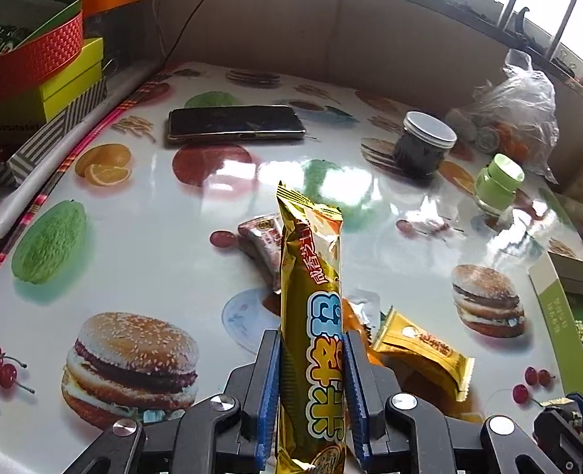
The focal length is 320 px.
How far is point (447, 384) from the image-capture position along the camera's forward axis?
7.37 inches

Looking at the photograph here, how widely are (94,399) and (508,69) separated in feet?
2.27

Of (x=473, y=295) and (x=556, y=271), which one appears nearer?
(x=473, y=295)

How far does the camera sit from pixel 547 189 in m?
0.47

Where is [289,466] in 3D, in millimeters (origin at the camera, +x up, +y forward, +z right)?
(-72, 84, -2)

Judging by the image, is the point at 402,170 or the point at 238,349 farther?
the point at 402,170

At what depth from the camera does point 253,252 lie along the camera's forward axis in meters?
0.25

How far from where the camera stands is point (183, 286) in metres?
0.22

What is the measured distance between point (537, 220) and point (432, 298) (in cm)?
29.5

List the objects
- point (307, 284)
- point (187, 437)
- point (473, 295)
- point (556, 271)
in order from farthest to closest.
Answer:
point (556, 271) → point (473, 295) → point (307, 284) → point (187, 437)

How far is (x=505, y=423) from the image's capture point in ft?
0.19

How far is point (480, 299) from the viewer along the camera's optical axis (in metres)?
0.26

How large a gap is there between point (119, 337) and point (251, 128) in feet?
0.88

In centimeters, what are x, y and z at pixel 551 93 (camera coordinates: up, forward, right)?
(25.2, 37.1, 42.8)

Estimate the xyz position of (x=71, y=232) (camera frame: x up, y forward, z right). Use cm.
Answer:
(0.7, 23.2, -19.0)

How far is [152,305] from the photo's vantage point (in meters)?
0.21

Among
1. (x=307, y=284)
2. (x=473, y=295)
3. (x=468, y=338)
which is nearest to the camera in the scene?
(x=307, y=284)

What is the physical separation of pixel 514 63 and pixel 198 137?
516 mm

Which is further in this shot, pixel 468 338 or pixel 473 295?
pixel 473 295

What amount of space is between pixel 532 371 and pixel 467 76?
1.833 ft

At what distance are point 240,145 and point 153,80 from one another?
25.5cm

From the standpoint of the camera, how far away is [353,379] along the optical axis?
0.09 meters

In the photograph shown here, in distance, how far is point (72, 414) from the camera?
0.14 meters
